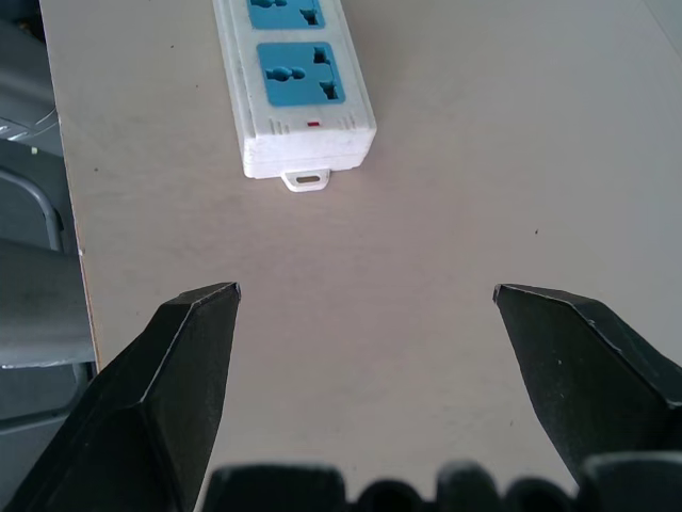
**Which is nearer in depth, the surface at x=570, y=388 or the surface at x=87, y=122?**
surface at x=570, y=388

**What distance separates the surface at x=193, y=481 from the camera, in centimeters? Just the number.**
7.0

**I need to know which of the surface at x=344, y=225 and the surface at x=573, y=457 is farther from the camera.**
surface at x=344, y=225

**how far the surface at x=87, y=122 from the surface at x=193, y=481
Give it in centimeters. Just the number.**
18.1

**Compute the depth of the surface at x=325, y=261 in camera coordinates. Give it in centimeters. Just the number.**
20.0

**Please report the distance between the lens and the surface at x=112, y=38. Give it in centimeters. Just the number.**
20.8

